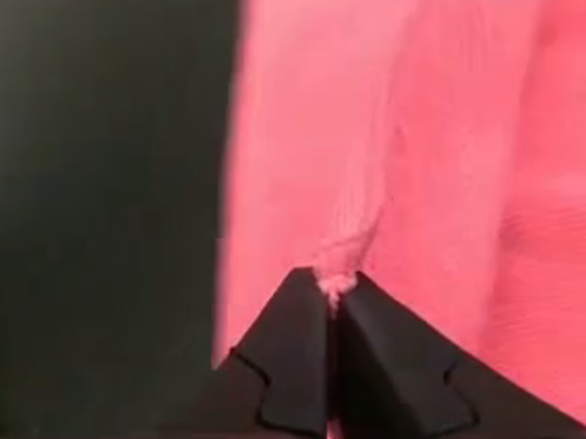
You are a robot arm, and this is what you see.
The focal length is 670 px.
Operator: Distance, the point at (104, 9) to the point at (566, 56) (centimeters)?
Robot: About 19.6 cm
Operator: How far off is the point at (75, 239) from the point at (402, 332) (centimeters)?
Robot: About 17.8 cm
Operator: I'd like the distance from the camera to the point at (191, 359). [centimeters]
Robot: About 20.1 cm
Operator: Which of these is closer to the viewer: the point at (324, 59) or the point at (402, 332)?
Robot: The point at (402, 332)
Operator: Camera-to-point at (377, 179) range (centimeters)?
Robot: About 19.1 cm
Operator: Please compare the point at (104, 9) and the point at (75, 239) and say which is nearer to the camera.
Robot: The point at (75, 239)
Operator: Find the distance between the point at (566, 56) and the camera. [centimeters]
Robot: About 21.2 cm
